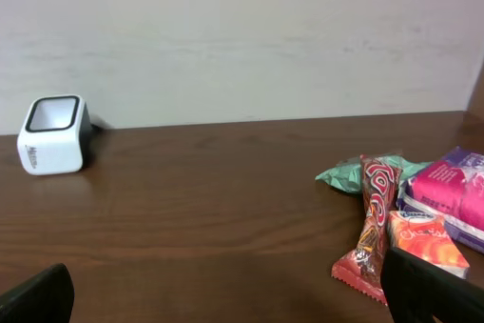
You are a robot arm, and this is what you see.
The red wrapper seen at 356,270 closer than 14 cm to the fingertips? Yes or no? no
Could you estimate how far the white barcode scanner seen at 55,133 is from the fingertips of the gripper in centimeters? Digits only. 41.2
Which way must you shift to be aligned with the green packet seen at 340,176: left or right? right
